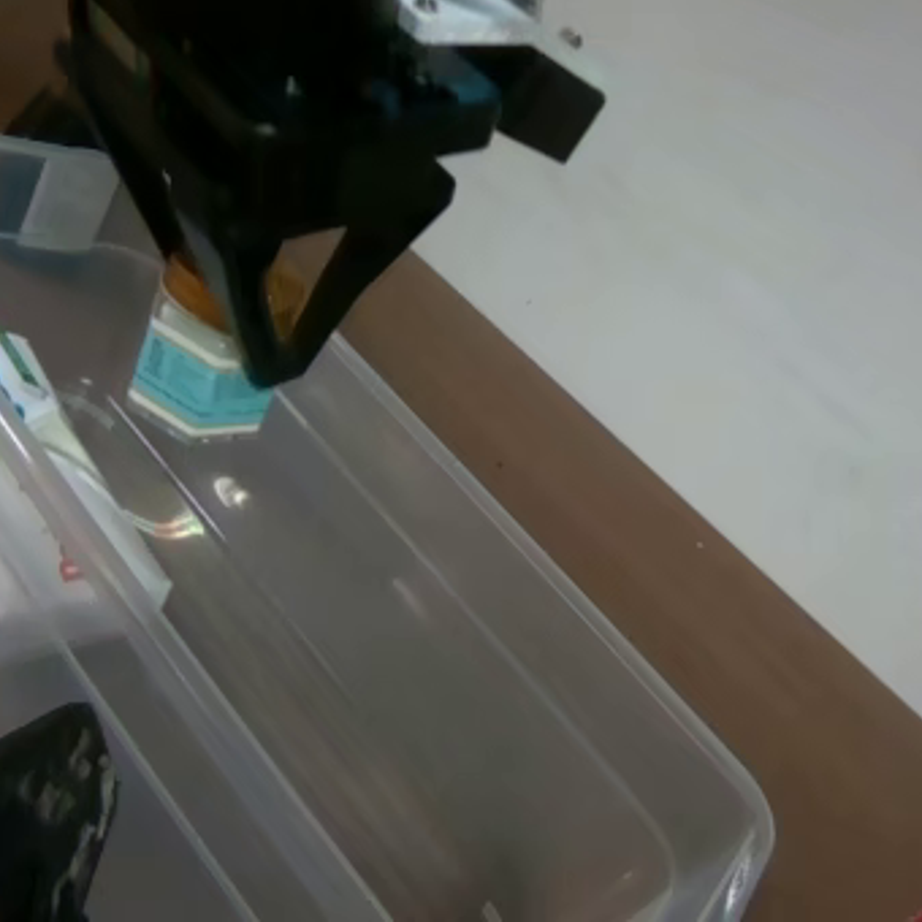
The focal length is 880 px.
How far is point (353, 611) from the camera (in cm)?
32.7
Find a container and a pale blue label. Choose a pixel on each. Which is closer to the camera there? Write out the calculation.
Container: at (410, 747), depth ~ 31.6 cm
Pale blue label: at (199, 391), depth ~ 25.2 cm
Compare the depths: 25.2 < 31.6
Closer: pale blue label
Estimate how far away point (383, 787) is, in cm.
30.2
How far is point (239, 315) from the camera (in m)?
0.220
